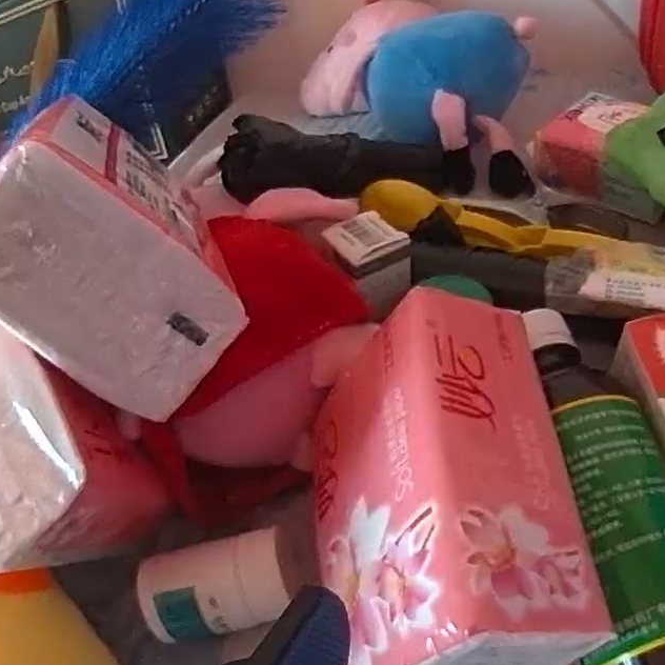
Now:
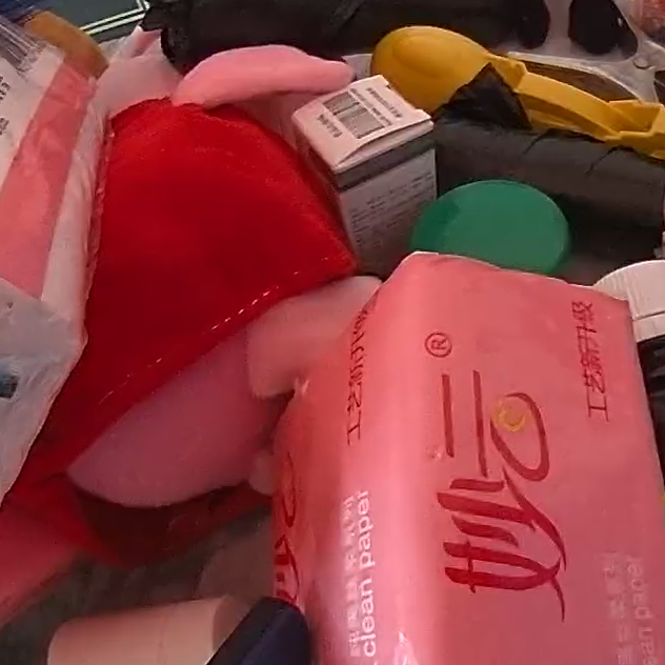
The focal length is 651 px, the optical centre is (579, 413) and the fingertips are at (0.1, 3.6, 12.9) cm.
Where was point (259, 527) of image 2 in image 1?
[290, 502]
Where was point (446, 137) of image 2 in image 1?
[416, 250]
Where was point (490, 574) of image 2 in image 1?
[461, 409]
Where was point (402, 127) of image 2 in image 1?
[392, 241]
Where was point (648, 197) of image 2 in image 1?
[541, 283]
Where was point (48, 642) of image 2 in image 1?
[137, 568]
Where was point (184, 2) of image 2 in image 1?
[247, 154]
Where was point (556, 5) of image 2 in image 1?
[479, 163]
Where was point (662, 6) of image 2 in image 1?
[552, 160]
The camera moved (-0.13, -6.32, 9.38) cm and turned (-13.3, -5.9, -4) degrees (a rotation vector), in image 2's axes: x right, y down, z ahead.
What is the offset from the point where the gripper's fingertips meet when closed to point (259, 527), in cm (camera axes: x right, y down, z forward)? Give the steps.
Same point in image 1: (290, 502)
Lens distortion: large, but it mostly cancels out here
Without the rotation = (290, 502) rotated by (13.3, 5.9, 4) degrees = (367, 332)
Parallax in y = 332 − 527 = -195 px
Pixels from centre = 332 − 413 = -81 px
Depth = (focal length × move down − pixels from centre × move ahead) / parallax = (651 × (-6.32) − (-81) × 9.38) / (-195) = (-4114.32 − (-759.78)) / (-195) = -3354.54 / (-195) = 17.2 cm
Right of the camera ≈ -9.4 cm
Down from the camera ≈ 3.3 cm
From the fingertips = (right, down, depth) − fingertips = (-9.4, 3.3, 17.2) − (0.1, 3.6, 12.9) = (-9.5, -0.3, 4.3) cm
Between the fingers? no
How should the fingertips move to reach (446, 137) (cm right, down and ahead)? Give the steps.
Same point in image 1: (416, 250)
Lens distortion: too large to triangulate
Estimated depth ≈ 18.1 cm
Right of the camera ≈ -4.0 cm
Down from the camera ≈ -8.4 cm
From the fingertips = (right, down, depth) − fingertips = (-4.0, -8.4, 18.1) − (0.1, 3.6, 12.9) = (-4.1, -12.0, 5.2) cm
Between the fingers? no
